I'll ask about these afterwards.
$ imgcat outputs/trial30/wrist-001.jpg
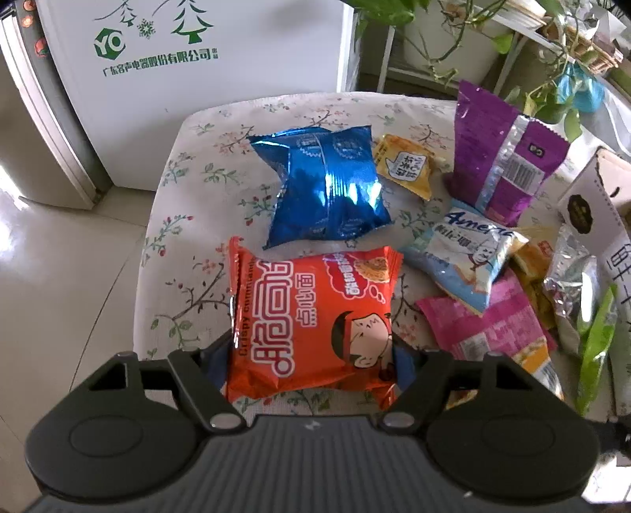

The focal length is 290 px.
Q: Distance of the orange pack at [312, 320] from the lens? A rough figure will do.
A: Around 12cm.
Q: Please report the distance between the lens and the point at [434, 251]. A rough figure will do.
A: It's about 17cm away.
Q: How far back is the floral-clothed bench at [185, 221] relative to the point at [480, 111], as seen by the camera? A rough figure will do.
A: It's 4cm farther away.
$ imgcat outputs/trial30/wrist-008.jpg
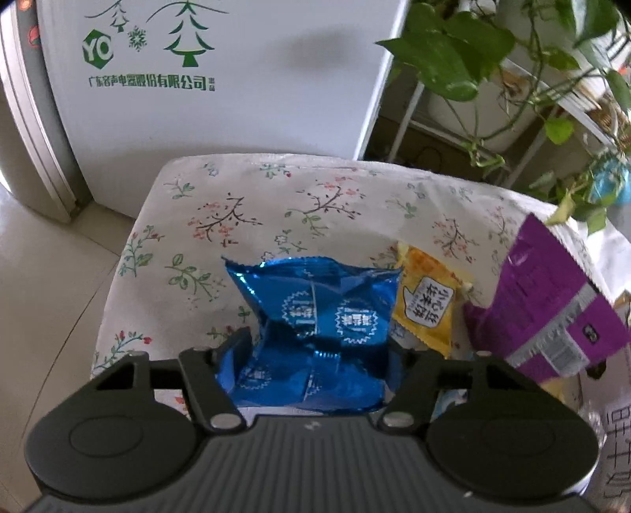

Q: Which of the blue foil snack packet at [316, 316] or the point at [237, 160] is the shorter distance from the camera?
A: The blue foil snack packet at [316, 316] is closest.
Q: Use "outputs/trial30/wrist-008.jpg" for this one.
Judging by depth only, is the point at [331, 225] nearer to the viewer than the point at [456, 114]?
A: yes
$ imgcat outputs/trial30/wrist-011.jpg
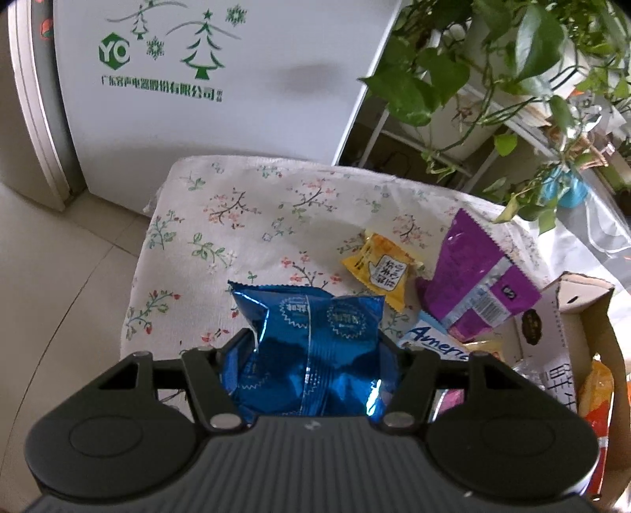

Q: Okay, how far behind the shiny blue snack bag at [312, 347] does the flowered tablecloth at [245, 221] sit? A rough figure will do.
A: About 15cm further away.
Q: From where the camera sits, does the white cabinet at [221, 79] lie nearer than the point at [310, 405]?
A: no
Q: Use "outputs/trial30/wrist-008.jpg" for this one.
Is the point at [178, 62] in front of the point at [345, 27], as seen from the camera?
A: no
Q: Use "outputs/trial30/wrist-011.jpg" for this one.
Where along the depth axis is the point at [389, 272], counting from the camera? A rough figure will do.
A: Maybe 25cm.
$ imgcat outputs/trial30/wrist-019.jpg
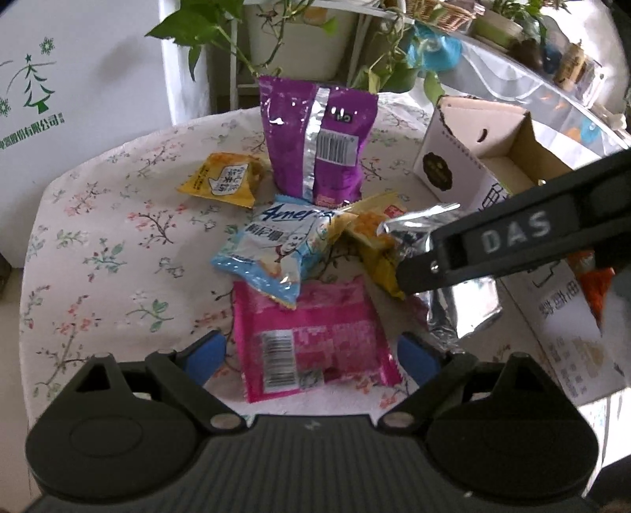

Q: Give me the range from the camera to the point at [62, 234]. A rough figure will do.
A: Approximately 19cm.
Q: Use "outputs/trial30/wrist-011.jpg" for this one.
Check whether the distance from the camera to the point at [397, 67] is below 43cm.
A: yes
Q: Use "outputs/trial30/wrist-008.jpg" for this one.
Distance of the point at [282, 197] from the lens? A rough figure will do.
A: Maybe 24cm.
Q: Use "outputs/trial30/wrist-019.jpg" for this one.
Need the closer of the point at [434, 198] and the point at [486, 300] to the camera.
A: Pretty sure it's the point at [486, 300].
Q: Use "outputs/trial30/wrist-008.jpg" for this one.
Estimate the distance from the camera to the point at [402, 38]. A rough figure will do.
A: I'd estimate 14cm.
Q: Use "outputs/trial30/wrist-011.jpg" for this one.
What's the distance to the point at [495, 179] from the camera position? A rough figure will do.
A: I'd say 48cm.
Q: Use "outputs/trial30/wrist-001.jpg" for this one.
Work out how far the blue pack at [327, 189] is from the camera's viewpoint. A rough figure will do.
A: I'd say 16cm.
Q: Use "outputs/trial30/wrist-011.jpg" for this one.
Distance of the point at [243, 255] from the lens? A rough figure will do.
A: It's 24cm away.
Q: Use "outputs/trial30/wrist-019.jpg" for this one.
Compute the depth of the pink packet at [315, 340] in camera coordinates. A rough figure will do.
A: Looks like 15cm.
